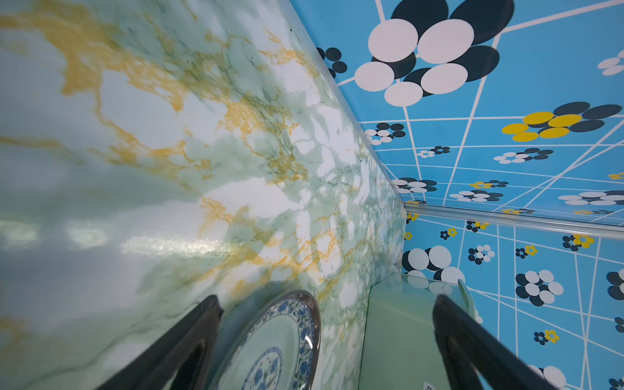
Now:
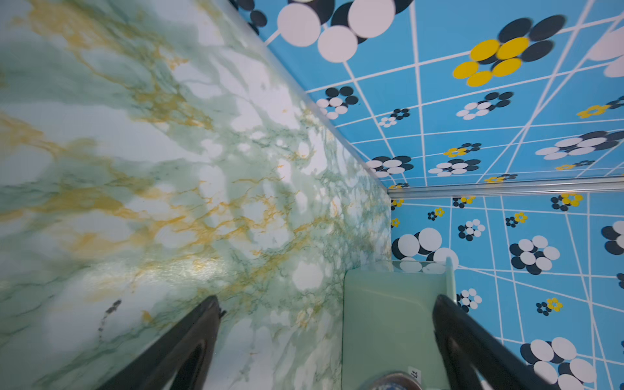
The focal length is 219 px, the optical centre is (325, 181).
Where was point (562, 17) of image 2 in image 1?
[618, 107]
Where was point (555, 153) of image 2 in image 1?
[577, 200]
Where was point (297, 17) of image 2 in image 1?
[375, 70]
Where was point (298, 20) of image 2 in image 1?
[375, 73]
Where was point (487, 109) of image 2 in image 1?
[524, 159]
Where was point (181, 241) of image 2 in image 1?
[283, 277]
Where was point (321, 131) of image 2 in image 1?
[369, 161]
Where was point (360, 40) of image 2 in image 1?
[425, 94]
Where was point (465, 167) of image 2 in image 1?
[486, 197]
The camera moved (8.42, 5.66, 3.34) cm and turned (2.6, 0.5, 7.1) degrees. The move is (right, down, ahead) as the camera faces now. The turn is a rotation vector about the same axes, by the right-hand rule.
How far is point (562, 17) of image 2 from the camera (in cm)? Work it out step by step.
Match in image 1: (618, 107)
Lens distortion: small, but non-square pixels can throw off triangulation
Estimated depth ≈ 25.2 cm
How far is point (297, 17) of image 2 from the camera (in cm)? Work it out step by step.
Match in image 1: (375, 70)
Lens distortion: small, but non-square pixels can throw off triangulation
Estimated depth ≈ 27.2 cm
